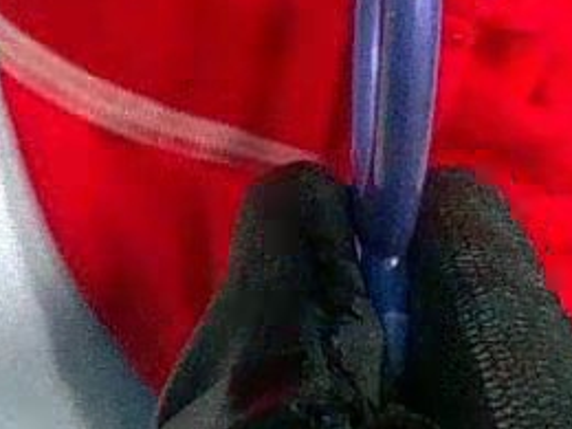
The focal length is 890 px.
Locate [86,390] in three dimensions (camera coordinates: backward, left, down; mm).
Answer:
(-176, 39, 34)

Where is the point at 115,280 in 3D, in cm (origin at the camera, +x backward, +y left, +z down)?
(-18.5, 3.6, 1.3)

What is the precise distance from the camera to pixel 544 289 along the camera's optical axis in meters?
0.072

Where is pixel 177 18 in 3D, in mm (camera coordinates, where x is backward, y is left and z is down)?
(-195, 25, -44)

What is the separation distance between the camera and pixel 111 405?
0.177 meters

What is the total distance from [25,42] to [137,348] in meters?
0.074

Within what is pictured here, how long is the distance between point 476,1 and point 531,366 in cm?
17.9

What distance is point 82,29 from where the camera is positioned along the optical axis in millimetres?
195

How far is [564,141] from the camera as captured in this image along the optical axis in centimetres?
22.7

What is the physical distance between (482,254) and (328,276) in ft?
0.044

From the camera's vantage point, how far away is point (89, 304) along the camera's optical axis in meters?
0.183

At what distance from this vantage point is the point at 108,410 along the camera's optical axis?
0.176 m

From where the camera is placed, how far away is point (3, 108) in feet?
0.642

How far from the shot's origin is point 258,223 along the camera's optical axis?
0.078m

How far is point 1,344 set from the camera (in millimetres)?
173
